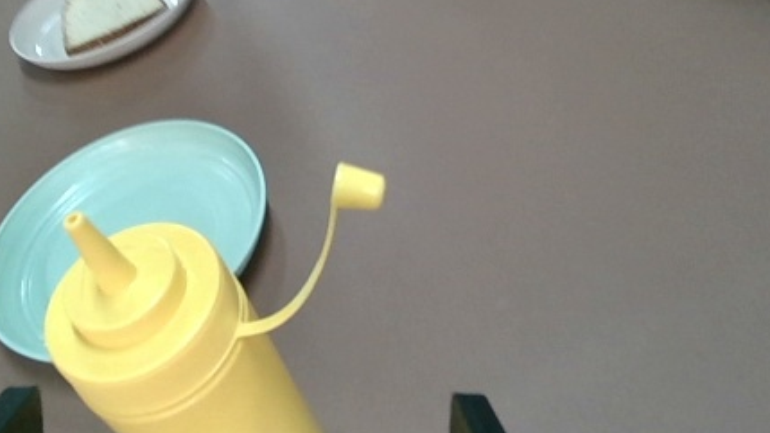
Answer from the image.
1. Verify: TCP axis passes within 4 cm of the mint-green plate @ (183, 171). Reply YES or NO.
NO
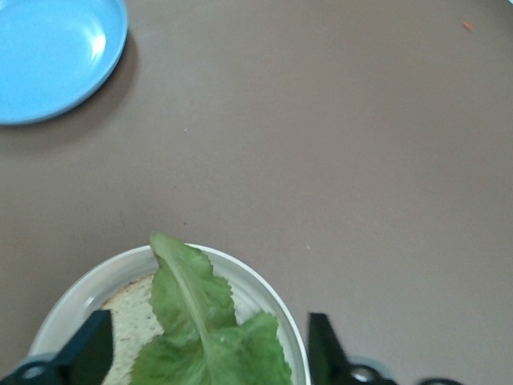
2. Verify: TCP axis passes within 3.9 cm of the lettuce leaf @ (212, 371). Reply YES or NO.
NO
